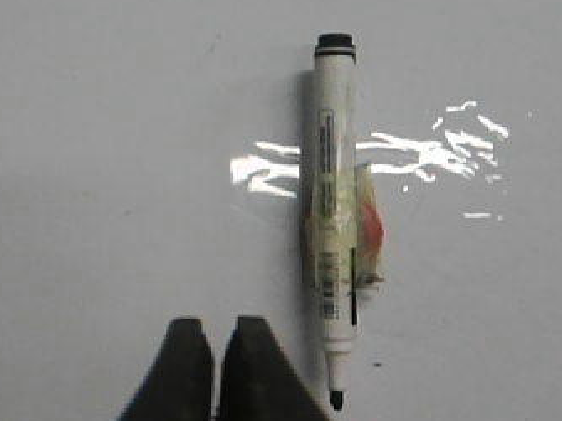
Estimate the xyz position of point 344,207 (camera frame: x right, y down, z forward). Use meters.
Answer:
(0.023, -0.001, 0.299)

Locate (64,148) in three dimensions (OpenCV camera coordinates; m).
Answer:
(-0.083, -0.024, 0.311)

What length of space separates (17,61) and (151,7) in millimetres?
55

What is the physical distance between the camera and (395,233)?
327mm

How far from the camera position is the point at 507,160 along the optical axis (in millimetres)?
331

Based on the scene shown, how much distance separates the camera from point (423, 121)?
12.82 inches

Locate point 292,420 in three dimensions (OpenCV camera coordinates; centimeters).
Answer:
(0.1, 2.2, 8.9)

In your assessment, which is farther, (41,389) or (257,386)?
(41,389)

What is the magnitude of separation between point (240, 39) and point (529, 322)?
6.19 inches

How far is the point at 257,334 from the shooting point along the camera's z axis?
0.109 m

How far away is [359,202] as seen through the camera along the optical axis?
1.009 feet

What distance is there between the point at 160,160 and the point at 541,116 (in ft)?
0.490

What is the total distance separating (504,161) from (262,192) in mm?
95

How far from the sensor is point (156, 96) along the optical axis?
0.314m

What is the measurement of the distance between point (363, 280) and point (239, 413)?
0.721 ft

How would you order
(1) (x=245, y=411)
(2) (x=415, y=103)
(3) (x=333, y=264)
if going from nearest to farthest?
(1) (x=245, y=411)
(3) (x=333, y=264)
(2) (x=415, y=103)

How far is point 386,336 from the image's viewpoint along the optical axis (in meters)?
0.330

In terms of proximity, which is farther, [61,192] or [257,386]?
[61,192]

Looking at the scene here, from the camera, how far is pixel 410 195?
0.327 meters

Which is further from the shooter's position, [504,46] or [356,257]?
[504,46]

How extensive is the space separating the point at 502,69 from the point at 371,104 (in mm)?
53

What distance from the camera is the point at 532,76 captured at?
33.0 cm

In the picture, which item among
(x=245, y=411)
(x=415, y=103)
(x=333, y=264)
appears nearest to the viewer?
(x=245, y=411)
